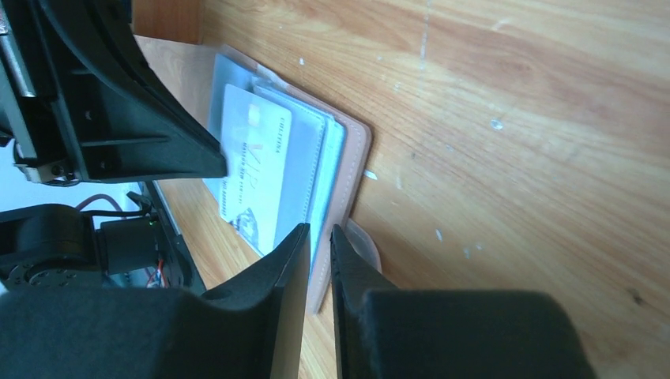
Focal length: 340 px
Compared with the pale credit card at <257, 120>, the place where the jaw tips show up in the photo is lower.
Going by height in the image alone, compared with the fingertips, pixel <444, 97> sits higher.
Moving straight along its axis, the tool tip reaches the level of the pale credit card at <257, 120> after 5.9cm.
